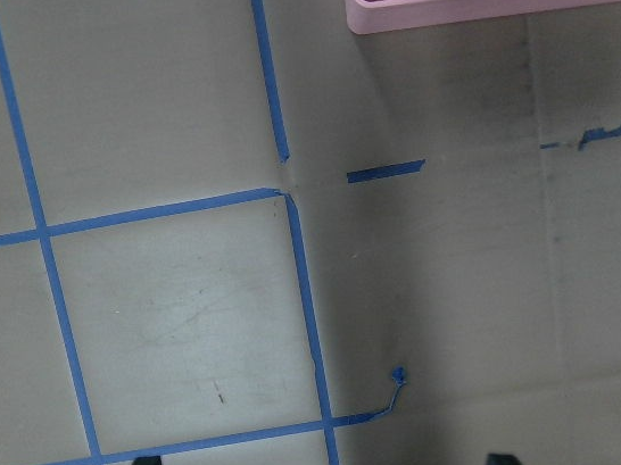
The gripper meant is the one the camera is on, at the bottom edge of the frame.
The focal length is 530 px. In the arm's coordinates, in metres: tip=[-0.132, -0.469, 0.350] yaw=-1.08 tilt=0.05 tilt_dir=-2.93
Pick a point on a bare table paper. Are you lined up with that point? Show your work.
Bare table paper: pixel (181, 316)
Spot straight below the gripper: (304, 274)
Error right in the image ≈ -0.122 m
Error up in the image ≈ -0.041 m
Image right, in the arm's axes = (cos(yaw), sin(yaw)) = (cos(-1.08), sin(-1.08)) = (0.471, -0.882)
Image up, in the arm's axes = (-sin(yaw), cos(yaw)) = (0.882, 0.471)
Move = error right × image right + error up × image up = -0.122 × (0.471, -0.882) + (-0.041) × (0.882, 0.471) = (-0.094, 0.088) m
Goal = tip + move = (-0.132, -0.469) + (-0.094, 0.088) = (-0.226, -0.381) m
Length of the move = √((-0.094)² + 0.088²) = 0.129 m
Lined up (within 0.02 m)? 0.129 ≥ 0.02, so no
